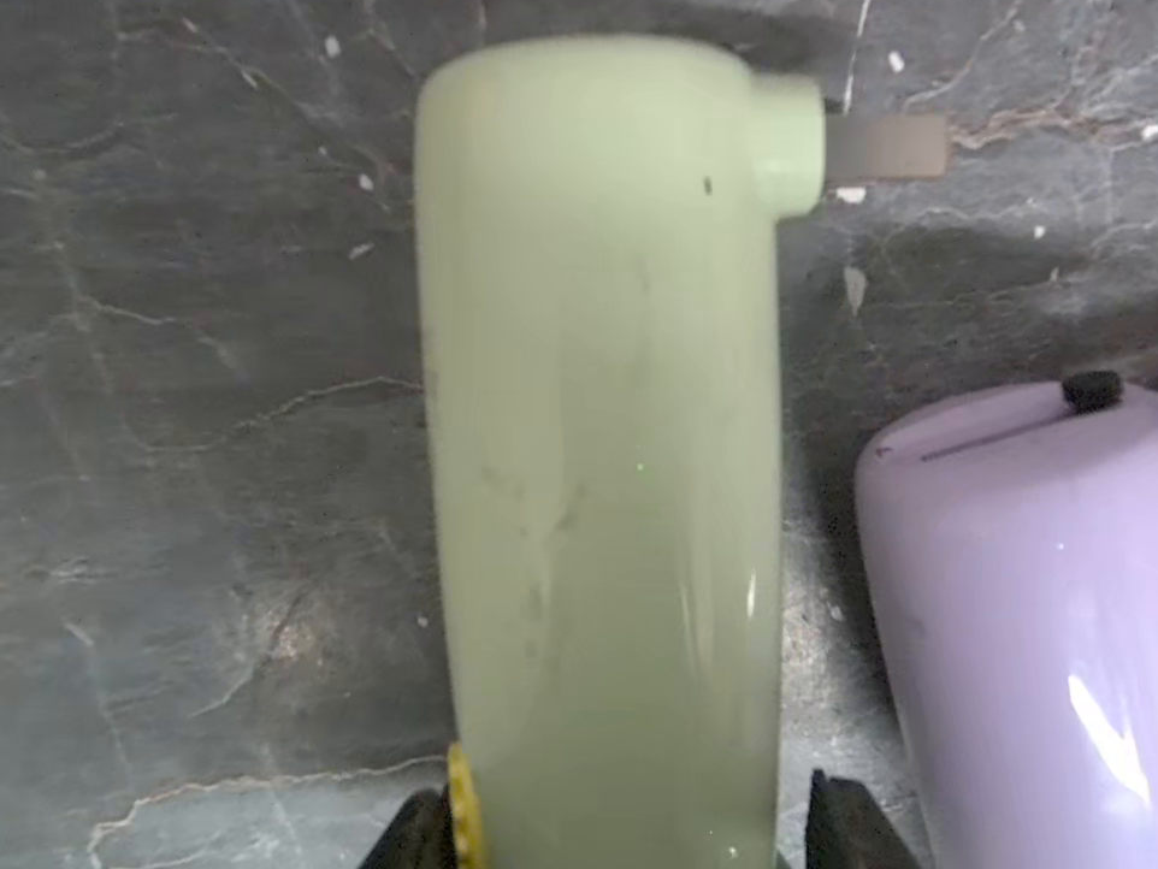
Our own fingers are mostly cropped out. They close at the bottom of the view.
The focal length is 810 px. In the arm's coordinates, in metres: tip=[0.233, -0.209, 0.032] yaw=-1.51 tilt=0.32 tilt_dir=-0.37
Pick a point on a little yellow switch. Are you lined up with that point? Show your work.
Little yellow switch: at (466, 825)
Where the gripper would land: (616, 741)
Gap right in the image ≈ -0.017 m
Gap up in the image ≈ 0.018 m (measured parallel to the ground, though from here the point appears below the landing spot)
Image right, in the arm's axes = (cos(yaw), sin(yaw)) = (cos(-1.51), sin(-1.51)) = (0.061, -0.998)
Image up, in the arm's axes = (-sin(yaw), cos(yaw)) = (0.998, 0.061)
Move = gap right × image right + gap up × image up = -0.017 × (0.061, -0.998) + 0.018 × (0.998, 0.061) = (0.017, 0.018) m
New position = tip + move = (0.233, -0.209) + (0.017, 0.018) = (0.250, -0.191) m
Distance to move = √(0.017² + 0.018²) = 0.025 m
Lined up (within 0.02 m)? 0.025 ≥ 0.02, so no
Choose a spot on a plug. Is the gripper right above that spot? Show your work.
Plug: at (886, 143)
Where the gripper would land: (616, 741)
Gap right in the image ≈ 0.035 m
Gap up in the image ≈ 0.076 m
Image right, in the arm's axes = (cos(yaw), sin(yaw)) = (cos(-1.51), sin(-1.51)) = (0.061, -0.998)
Image up, in the arm's axes = (-sin(yaw), cos(yaw)) = (0.998, 0.061)
Move = gap right × image right + gap up × image up = 0.035 × (0.061, -0.998) + 0.076 × (0.998, 0.061) = (0.078, -0.030) m
New position = tip + move = (0.233, -0.209) + (0.078, -0.030) = (0.311, -0.239) m
Distance to move = √(0.078² + (-0.030)²) = 0.084 m
Lined up (within 0.02 m)? 0.084 ≥ 0.02, so no
